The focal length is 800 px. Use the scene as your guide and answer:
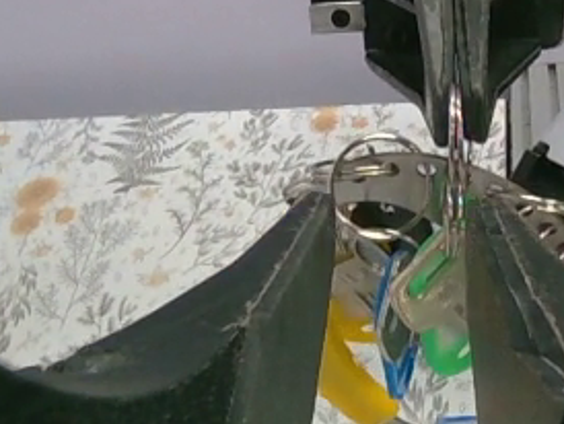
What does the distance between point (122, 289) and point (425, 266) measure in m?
0.60

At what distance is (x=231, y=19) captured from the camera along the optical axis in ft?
2.85

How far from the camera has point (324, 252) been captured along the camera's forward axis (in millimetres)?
141

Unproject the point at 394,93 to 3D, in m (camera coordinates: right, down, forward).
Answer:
(0.127, -0.134, 0.895)

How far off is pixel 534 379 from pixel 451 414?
0.53 metres

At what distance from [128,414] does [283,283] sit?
0.175 feet

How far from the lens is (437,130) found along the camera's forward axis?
0.549ft

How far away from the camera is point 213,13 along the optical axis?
0.87 m

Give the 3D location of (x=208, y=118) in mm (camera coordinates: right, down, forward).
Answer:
(-78, -104, 896)

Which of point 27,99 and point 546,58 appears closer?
point 546,58

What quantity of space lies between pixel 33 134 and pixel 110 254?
0.780 feet

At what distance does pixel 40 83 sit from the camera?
3.256 ft

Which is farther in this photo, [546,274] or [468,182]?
[468,182]

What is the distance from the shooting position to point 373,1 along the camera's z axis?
22.2 centimetres

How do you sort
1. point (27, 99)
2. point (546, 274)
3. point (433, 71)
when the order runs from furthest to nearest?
1. point (27, 99)
2. point (433, 71)
3. point (546, 274)

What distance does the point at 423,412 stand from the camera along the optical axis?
59.2 centimetres

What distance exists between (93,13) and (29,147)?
0.535 feet

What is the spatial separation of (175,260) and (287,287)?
662 millimetres

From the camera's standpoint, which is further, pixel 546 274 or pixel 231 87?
pixel 231 87

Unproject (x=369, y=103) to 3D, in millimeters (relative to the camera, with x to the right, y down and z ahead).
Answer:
(101, -125, 915)

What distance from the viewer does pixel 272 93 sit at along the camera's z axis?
934mm

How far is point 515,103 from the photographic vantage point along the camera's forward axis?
0.80 metres

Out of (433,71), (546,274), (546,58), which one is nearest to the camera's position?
(546,274)
